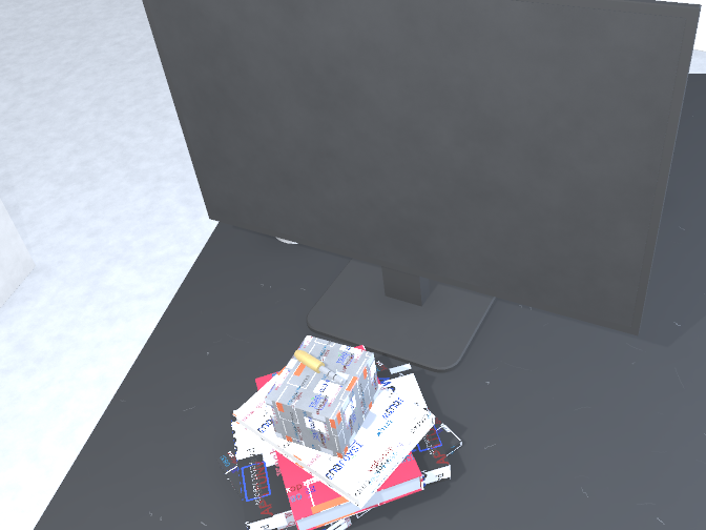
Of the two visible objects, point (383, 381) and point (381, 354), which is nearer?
point (383, 381)

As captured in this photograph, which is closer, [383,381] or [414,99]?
[414,99]

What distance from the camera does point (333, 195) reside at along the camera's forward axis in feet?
3.017

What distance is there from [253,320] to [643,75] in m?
0.595

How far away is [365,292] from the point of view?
3.341 feet

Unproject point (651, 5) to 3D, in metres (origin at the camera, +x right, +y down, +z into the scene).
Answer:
(0.241, -0.209, 0.593)

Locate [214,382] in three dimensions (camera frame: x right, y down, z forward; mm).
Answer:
(-173, 147, 942)

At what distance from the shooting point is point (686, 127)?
1247 mm

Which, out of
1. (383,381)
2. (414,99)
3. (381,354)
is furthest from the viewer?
(381,354)

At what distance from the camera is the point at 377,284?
102.8cm

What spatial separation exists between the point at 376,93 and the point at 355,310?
31.9 cm

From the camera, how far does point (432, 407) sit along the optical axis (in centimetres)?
87.1

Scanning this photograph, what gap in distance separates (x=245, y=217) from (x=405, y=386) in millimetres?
345

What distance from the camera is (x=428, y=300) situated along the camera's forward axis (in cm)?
99.3

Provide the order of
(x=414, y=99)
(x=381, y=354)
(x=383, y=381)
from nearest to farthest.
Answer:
(x=414, y=99) → (x=383, y=381) → (x=381, y=354)

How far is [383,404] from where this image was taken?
30.87 inches

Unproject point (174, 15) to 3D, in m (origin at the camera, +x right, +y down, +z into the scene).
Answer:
(-0.204, -0.285, 0.863)

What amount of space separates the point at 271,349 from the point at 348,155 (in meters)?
0.279

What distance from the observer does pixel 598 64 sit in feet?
2.119

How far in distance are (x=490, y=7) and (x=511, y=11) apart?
0.065 ft

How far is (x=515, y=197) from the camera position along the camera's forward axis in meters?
0.782

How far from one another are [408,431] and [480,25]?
399 millimetres
